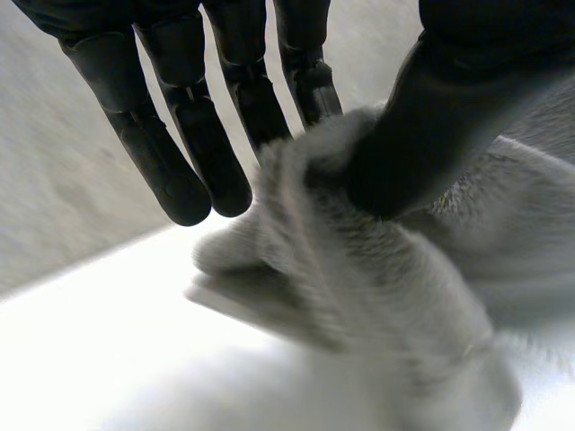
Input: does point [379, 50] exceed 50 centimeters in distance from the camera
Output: Yes
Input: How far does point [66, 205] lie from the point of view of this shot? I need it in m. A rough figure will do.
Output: Roughly 0.53 meters
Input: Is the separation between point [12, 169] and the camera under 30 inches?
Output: Yes
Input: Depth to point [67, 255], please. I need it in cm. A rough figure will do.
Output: Roughly 53 centimeters
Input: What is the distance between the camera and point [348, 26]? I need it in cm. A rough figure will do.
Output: Roughly 98 centimeters
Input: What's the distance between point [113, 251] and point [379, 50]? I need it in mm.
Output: Roughly 973 millimeters
